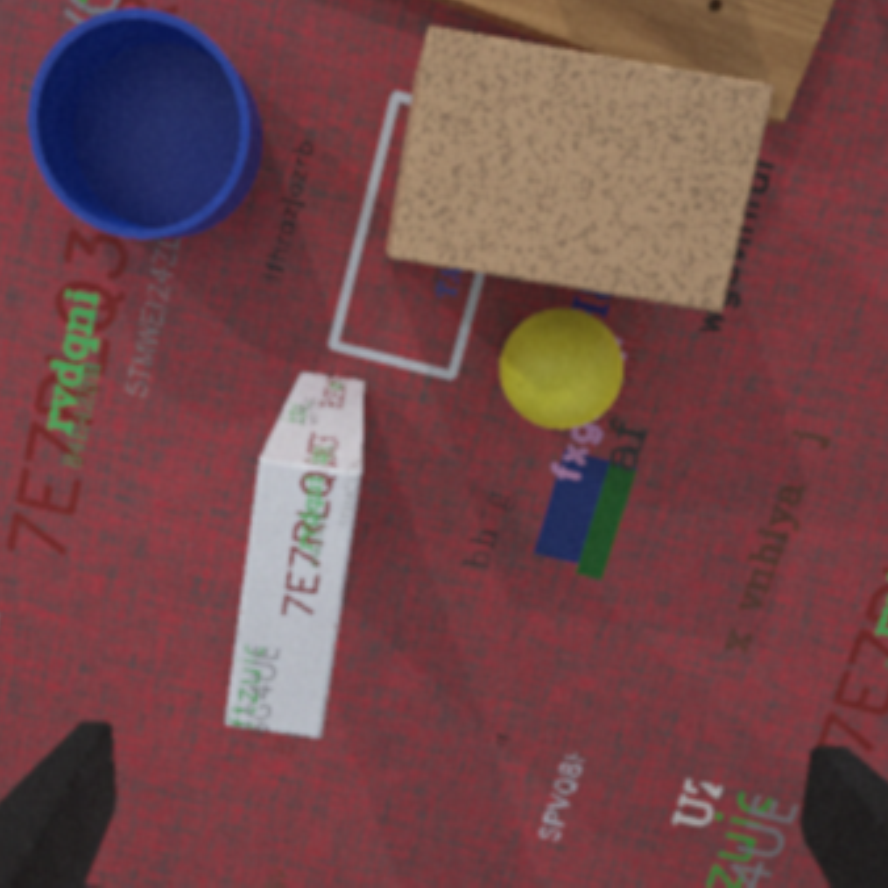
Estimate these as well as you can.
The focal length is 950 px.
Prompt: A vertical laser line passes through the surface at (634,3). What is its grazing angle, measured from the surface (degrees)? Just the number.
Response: 90

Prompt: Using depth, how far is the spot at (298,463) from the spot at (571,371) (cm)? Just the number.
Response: 12.2

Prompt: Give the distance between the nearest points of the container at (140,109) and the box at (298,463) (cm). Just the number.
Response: 5.8

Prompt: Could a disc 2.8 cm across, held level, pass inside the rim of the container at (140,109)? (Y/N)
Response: Y

